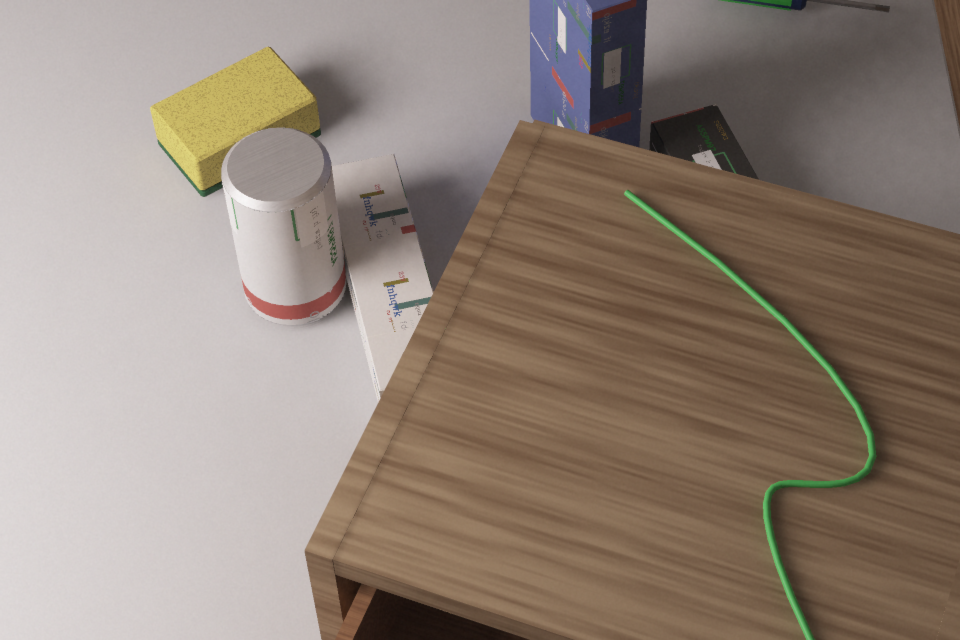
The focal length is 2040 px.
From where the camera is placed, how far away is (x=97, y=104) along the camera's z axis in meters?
1.415

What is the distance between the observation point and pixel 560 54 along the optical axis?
1.285m

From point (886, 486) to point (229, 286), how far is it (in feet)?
1.636

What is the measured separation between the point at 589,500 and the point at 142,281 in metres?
0.446

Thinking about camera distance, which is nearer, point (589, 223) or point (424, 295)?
point (589, 223)

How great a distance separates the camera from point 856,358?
103.0 centimetres

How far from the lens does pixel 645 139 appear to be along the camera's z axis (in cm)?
138.2

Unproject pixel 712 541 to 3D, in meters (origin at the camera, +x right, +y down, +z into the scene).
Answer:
(0.111, 0.105, 0.970)

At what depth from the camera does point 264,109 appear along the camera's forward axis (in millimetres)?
1356

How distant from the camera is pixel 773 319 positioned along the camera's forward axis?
41.20 inches

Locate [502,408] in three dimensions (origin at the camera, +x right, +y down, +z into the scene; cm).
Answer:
(1.1, 4.4, 101.8)

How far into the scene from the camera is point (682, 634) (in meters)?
0.941

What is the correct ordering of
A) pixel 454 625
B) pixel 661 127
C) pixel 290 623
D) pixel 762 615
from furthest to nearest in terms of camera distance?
pixel 661 127
pixel 290 623
pixel 454 625
pixel 762 615

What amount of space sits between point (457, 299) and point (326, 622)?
7.04 inches

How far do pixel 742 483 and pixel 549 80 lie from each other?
1.378 feet

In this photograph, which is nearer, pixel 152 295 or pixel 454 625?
pixel 454 625

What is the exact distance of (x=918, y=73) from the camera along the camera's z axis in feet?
4.628
